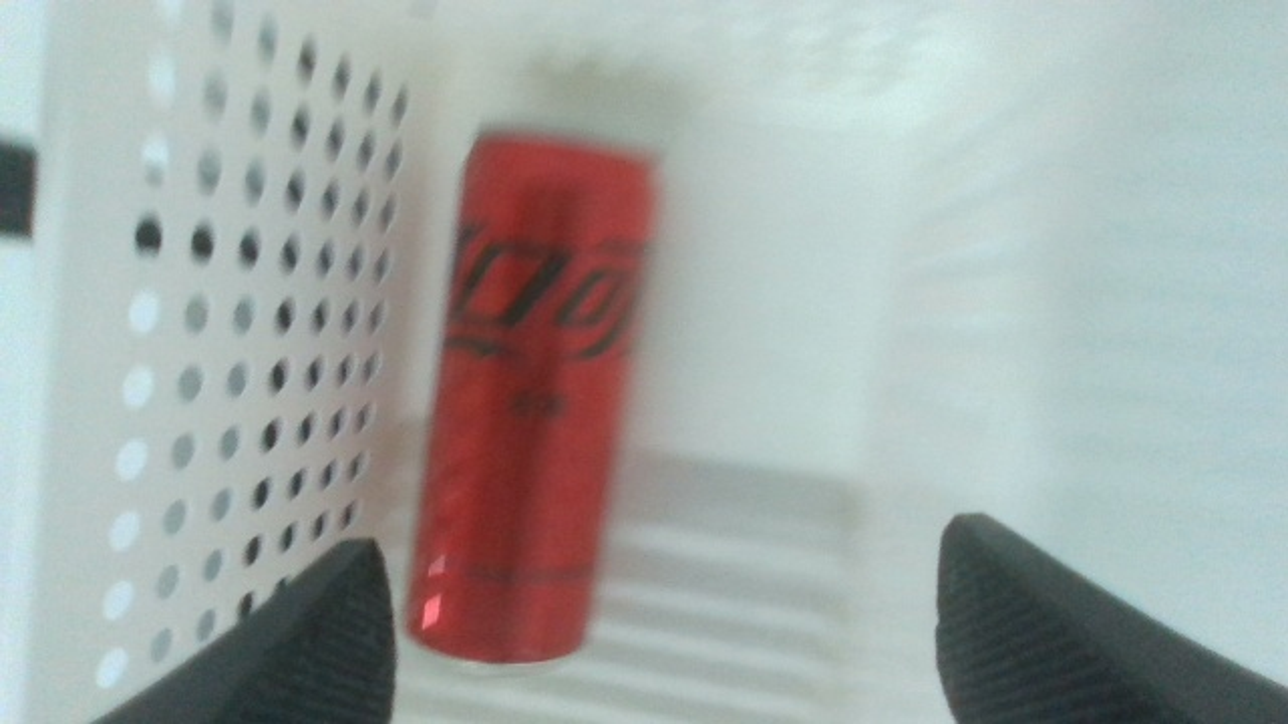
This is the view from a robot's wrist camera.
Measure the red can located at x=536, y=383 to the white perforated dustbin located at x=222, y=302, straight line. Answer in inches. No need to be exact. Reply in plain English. The red can located at x=536, y=383 and the white perforated dustbin located at x=222, y=302 are 3 inches apart.
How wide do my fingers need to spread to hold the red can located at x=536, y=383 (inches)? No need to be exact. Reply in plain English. The real-world width of the red can located at x=536, y=383 is close to 2 inches.
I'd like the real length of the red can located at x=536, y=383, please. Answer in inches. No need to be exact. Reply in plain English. Tip to tip, the red can located at x=536, y=383 measures about 5 inches.
